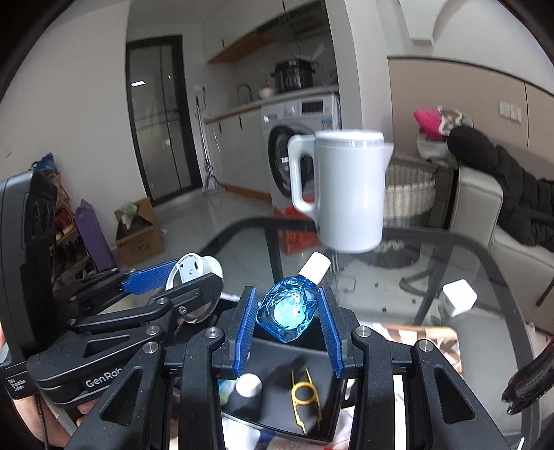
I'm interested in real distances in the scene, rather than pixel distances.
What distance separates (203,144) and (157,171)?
0.626 metres

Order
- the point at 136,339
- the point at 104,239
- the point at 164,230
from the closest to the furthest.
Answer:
the point at 136,339
the point at 104,239
the point at 164,230

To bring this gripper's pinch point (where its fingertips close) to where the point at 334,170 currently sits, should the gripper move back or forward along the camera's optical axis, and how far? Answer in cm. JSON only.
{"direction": "forward", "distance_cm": 21.6}

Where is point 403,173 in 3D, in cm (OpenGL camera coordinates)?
(62.2, 35.5, -97.4)

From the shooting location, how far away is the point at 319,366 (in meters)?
0.211

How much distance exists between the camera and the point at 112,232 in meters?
1.281

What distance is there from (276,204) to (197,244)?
2.160 feet

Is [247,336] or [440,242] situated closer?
[247,336]

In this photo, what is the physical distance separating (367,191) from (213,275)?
1.008ft

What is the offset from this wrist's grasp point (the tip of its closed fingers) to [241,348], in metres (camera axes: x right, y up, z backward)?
(-0.019, -0.006, 0.054)

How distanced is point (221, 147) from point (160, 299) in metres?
2.314

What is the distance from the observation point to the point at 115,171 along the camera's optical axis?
116.9 cm

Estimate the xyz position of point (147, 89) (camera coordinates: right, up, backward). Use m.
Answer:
(-1.522, 1.638, -1.489)

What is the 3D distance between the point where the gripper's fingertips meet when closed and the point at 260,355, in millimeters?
149

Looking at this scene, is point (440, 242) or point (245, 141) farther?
point (245, 141)

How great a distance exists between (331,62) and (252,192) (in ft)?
4.657

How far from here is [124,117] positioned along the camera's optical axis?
1058 mm

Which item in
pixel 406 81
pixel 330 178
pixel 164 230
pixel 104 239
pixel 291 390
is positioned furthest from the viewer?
pixel 164 230

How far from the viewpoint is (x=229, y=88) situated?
207.7 centimetres

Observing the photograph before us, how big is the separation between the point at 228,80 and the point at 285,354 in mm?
2873

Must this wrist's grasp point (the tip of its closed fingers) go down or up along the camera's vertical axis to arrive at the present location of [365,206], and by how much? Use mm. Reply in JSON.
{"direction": "up", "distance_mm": 98}

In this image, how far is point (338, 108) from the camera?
967 millimetres

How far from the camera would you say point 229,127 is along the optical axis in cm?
180.1

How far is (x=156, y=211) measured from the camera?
6.771ft

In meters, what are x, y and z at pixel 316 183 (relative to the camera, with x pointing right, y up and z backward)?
(0.059, 0.113, -0.409)

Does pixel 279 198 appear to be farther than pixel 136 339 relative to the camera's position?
Yes

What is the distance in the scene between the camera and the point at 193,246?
1.383m
